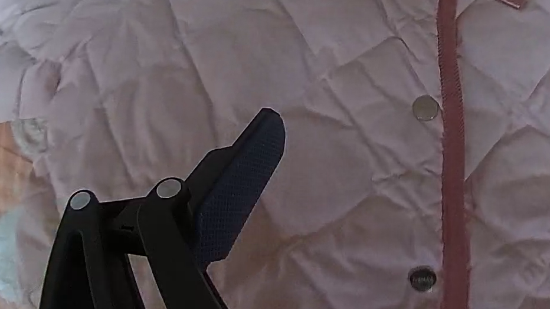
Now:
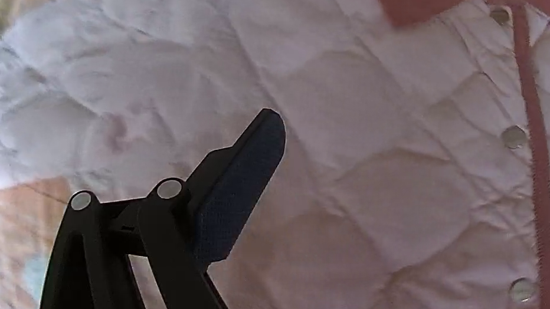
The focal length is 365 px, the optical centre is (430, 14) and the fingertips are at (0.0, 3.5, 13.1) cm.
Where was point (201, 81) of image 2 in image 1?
[128, 32]
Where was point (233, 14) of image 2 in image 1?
out of view
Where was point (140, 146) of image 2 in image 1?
[71, 92]
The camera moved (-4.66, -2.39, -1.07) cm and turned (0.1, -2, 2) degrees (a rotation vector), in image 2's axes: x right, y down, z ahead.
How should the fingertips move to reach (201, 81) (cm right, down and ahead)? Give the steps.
Same point in image 1: (128, 32)
Lens distortion: too large to triangulate
Depth ≈ 19.9 cm
Right of the camera ≈ -14.8 cm
Down from the camera ≈ 4.3 cm
Offset = (right, down, depth) − fingertips = (-14.8, 4.3, 19.9) − (0.0, 3.5, 13.1) = (-14.8, 0.8, 6.8) cm
Between the fingers? no
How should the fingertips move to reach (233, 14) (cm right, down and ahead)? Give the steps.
Same point in image 1: out of view, so can't triangulate
Depth ≈ 23.2 cm
Right of the camera ≈ -14.0 cm
Down from the camera ≈ 0.0 cm
Offset = (right, down, depth) − fingertips = (-14.0, 0.0, 23.2) − (0.0, 3.5, 13.1) = (-14.0, -3.5, 10.1) cm
Between the fingers? no
